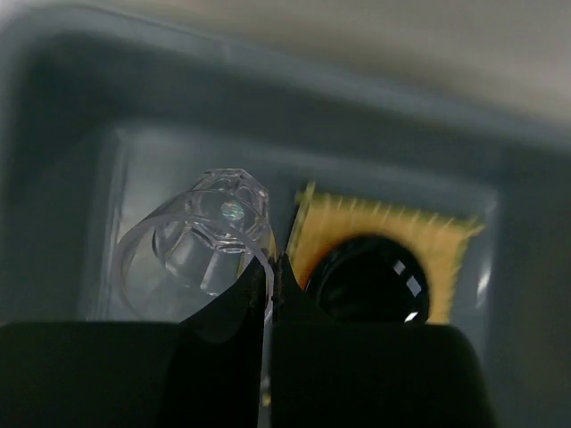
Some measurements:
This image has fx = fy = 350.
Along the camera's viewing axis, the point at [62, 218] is 10.3 inches out.
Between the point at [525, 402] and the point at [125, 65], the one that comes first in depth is the point at [125, 65].
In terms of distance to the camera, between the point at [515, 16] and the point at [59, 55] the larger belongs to the point at [515, 16].
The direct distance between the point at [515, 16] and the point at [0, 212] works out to 20.5 inches.
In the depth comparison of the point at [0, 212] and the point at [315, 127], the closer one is the point at [0, 212].
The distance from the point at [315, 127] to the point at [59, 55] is 7.0 inches.
